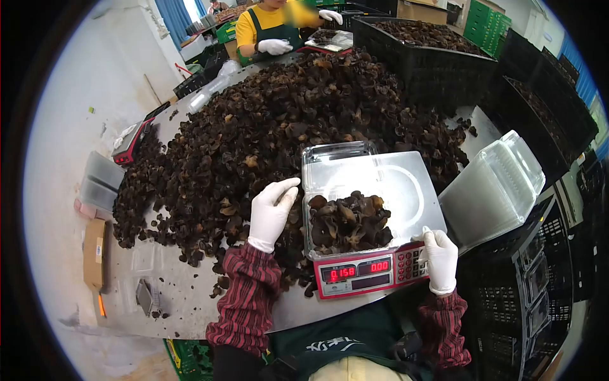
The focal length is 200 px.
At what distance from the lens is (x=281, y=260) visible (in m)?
0.45

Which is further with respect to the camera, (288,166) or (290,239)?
(288,166)

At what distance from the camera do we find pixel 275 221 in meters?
0.30

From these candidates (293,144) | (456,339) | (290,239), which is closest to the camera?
(456,339)

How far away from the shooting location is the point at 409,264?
0.39m

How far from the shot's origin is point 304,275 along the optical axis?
1.436 feet

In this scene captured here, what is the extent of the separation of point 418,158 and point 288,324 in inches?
20.82

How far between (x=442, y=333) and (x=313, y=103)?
62.0 cm

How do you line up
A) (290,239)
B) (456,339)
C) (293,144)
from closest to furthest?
(456,339)
(290,239)
(293,144)

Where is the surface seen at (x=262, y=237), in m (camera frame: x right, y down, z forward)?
(-0.094, 0.058, 0.294)

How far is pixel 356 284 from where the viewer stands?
39.6cm

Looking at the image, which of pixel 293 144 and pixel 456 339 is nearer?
pixel 456 339

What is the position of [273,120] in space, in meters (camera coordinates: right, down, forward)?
(-0.143, -0.236, 0.532)

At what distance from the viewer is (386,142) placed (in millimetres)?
521

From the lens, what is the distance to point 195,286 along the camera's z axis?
1.497 ft

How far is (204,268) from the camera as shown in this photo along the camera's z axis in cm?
47.7

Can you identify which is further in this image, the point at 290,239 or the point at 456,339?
the point at 290,239

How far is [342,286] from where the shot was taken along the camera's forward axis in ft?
1.29

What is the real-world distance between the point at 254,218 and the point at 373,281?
28.1cm

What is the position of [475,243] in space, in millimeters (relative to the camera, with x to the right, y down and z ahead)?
(376, 105, 359)

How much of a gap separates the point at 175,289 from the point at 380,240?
633 millimetres

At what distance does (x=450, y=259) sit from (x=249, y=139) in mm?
604

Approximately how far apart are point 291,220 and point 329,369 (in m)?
0.35
